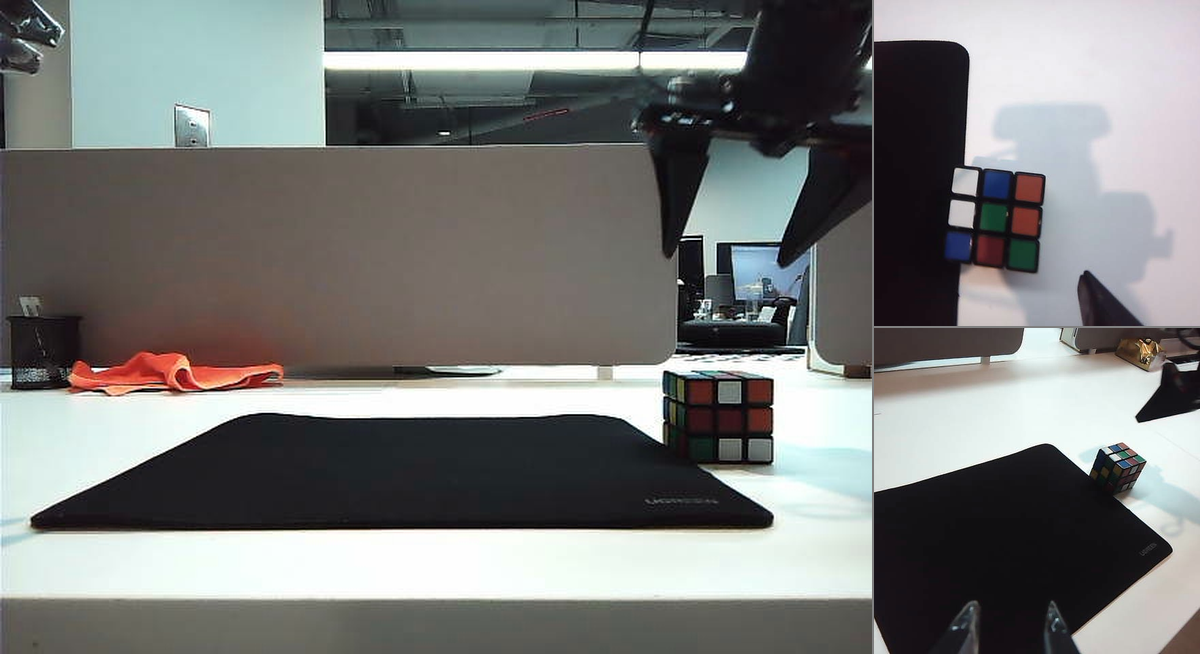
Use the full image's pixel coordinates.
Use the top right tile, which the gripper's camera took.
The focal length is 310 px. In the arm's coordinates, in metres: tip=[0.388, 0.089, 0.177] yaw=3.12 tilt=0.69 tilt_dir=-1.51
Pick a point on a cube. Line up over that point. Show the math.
Cube: at (994, 218)
Where the gripper would land: (991, 246)
Offset right in the picture ~ 0.003 m
Offset up in the picture ~ 0.016 m
Picture right, in the arm's axes = (cos(yaw), sin(yaw)) = (cos(3.12), sin(3.12)) = (-1.000, 0.022)
Picture up, in the arm's axes = (-sin(yaw), cos(yaw)) = (-0.022, -1.000)
Move = offset right * picture right + offset up * picture up = 0.003 * (-1.000, 0.022) + 0.016 * (-0.022, -1.000) = (-0.003, -0.016) m
New position = tip + move = (0.388, 0.089) + (-0.003, -0.016) = (0.385, 0.073) m
Length of the move = sqrt((-0.003)**2 + (-0.016)**2) = 0.016 m
Lined up before the move (within 0.02 m)? 0.016 < 0.02, so yes
